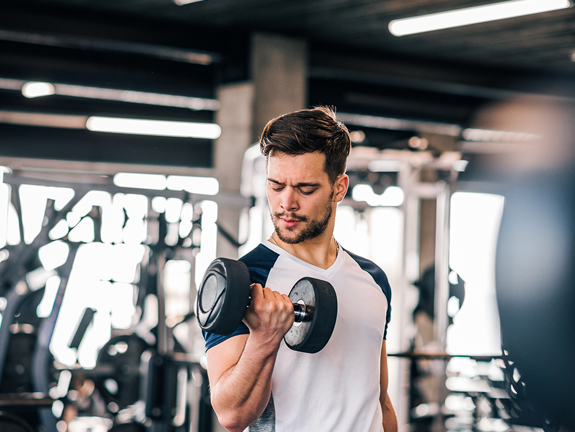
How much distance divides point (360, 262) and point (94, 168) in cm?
843

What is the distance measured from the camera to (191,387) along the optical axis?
427 centimetres

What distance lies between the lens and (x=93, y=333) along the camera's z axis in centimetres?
942

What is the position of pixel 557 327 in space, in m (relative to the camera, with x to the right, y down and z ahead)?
(0.18, 0.08, 0.44)

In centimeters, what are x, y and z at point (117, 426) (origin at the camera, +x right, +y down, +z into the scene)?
(-103, 128, 396)

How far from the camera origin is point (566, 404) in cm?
45

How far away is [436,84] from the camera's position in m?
6.89

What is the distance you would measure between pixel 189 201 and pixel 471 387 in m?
5.37

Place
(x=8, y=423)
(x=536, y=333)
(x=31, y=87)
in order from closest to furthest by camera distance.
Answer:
(x=536, y=333), (x=8, y=423), (x=31, y=87)

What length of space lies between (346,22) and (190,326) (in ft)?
9.41

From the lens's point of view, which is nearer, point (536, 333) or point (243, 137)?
point (536, 333)

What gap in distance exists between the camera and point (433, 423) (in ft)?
16.6

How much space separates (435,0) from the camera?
16.0 ft

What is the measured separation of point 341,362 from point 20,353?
3.29m

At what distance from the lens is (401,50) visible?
637 cm

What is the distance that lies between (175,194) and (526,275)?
372 centimetres

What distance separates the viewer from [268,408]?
47.0 inches

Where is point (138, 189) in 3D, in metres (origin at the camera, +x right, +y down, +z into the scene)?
(-0.90, -0.16, 3.93)

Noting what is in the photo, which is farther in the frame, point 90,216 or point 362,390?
point 90,216

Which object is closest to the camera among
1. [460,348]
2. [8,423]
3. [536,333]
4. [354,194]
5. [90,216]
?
[536,333]

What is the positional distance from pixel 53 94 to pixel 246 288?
8.28m

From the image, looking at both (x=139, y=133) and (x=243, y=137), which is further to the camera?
(x=139, y=133)

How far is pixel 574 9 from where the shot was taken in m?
5.02
